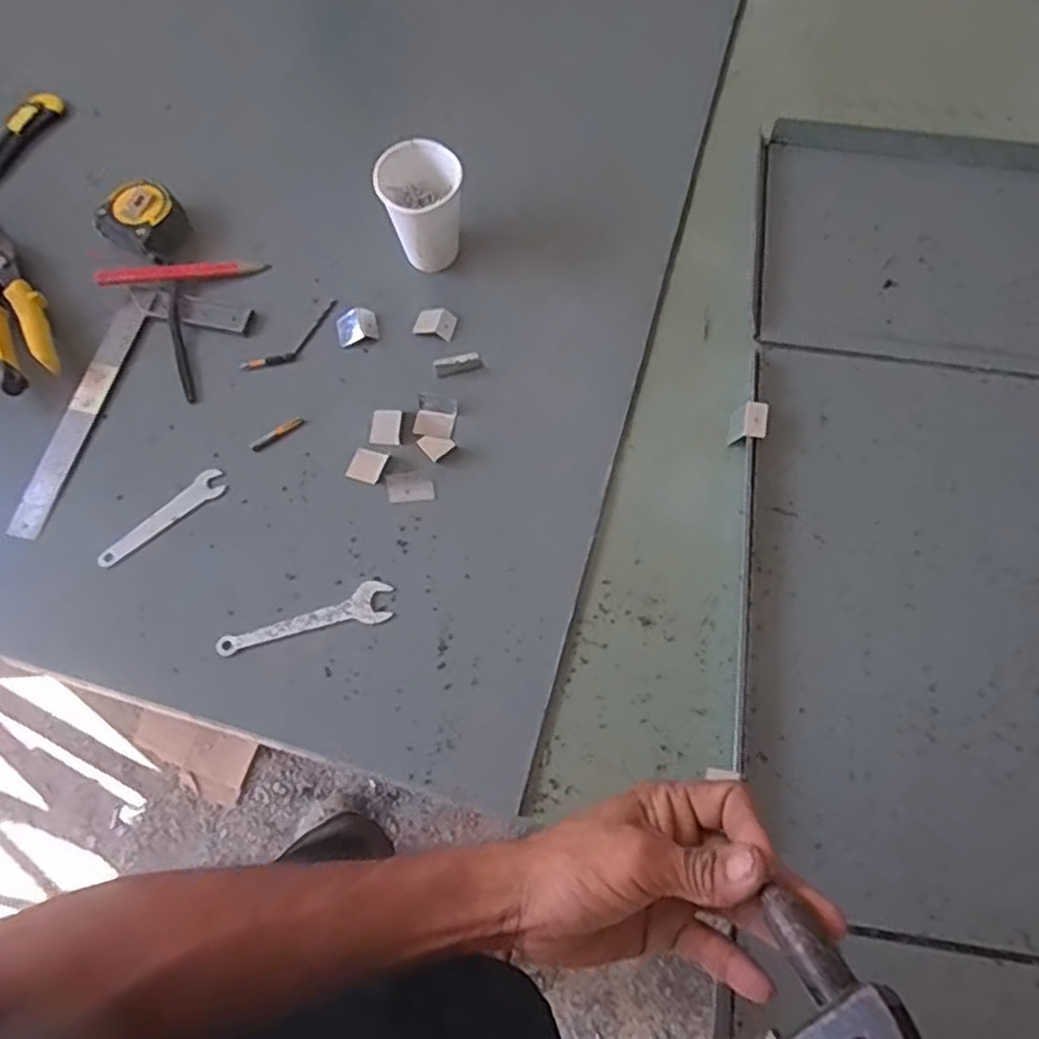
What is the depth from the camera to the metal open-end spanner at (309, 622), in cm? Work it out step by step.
Edge pixels: (215, 650), (393, 611)
Physical size across the view ≈ 13.9 cm
Apparent size = √((393 − 215)² + (650 − 611)²) = 182 px
Focal length ≈ 720 px
Distance from the camera = focal length × physical size / apparent size = 720 × 13.9 / 182 = 55.0 cm
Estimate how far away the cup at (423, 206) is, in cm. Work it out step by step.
Edge pixels: (422, 138), (422, 272)
Physical size across the view ≈ 11.8 cm
Apparent size = 272 − 138 = 134 px
Distance from the camera = focal length × physical size / apparent size = 720 × 11.8 / 134 = 63.4 cm
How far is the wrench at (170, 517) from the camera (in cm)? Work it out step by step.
Edge pixels: (97, 559), (226, 476)
Physical size across the view ≈ 12.5 cm
Apparent size = √((226 − 97)² + (559 − 476)²) = 153 px
Distance from the camera = focal length × physical size / apparent size = 720 × 12.5 / 153 = 58.8 cm
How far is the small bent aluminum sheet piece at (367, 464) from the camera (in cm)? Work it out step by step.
Edge pixels: (375, 450), (360, 483)
Physical size across the view ≈ 3.0 cm
Apparent size = √((375 − 360)² + (483 − 450)²) = 36 px
Distance from the camera = focal length × physical size / apparent size = 720 × 3.0 / 36 = 60.0 cm
